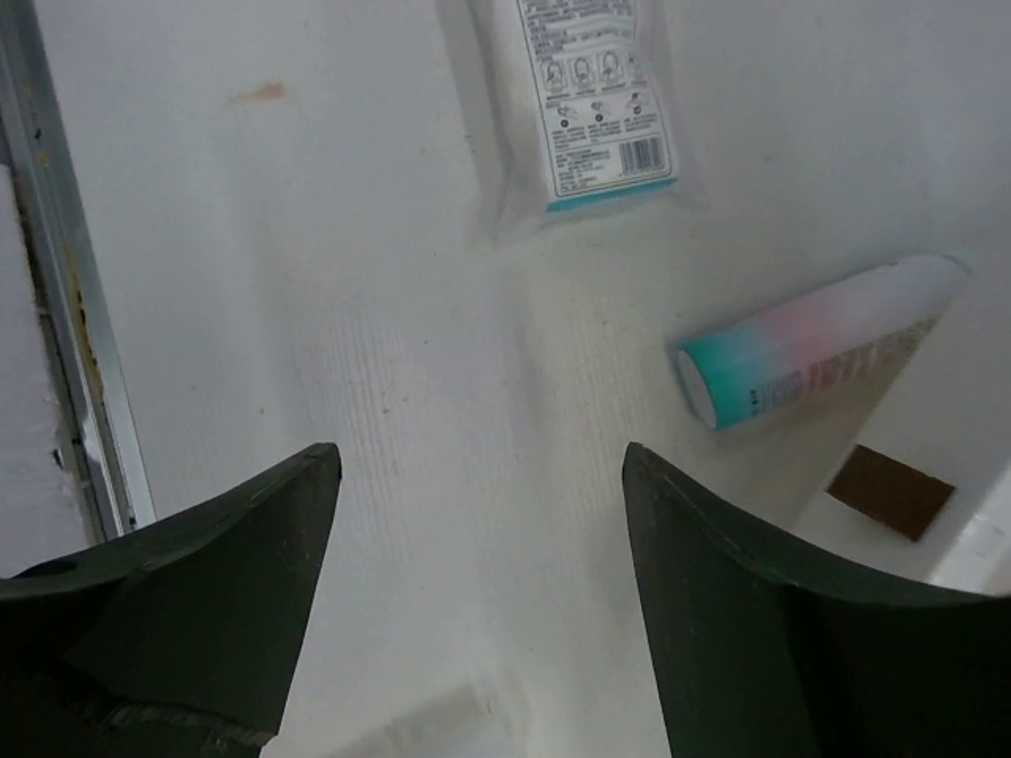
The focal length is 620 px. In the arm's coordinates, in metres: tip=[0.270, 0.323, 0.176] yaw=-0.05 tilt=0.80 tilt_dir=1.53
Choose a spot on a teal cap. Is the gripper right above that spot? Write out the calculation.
Teal cap: pixel (730, 373)
Spot straight below the gripper: (497, 391)
Error right in the picture ~ 0.100 m
Error up in the picture ~ 0.014 m
Picture right, in the arm's axes = (cos(yaw), sin(yaw)) = (cos(-0.05), sin(-0.05)) = (0.999, -0.050)
Picture up, in the arm's axes = (-sin(yaw), cos(yaw)) = (0.050, 0.999)
Move = error right * picture right + error up * picture up = 0.100 * (0.999, -0.050) + 0.014 * (0.050, 0.999) = (0.101, 0.009) m
New position = tip + move = (0.270, 0.323) + (0.101, 0.009) = (0.371, 0.332) m
Length of the move = sqrt(0.101**2 + 0.009**2) = 0.101 m
Lined up (within 0.02 m)? 0.101 >= 0.02, so no
